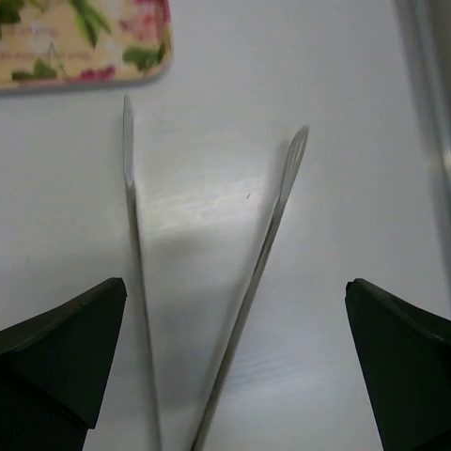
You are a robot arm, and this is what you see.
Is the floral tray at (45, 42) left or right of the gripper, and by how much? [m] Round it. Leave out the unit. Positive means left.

+0.13

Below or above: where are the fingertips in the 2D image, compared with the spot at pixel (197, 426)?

above

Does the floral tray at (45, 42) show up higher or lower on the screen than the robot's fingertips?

higher

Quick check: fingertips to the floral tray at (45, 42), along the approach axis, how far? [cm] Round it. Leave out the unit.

18

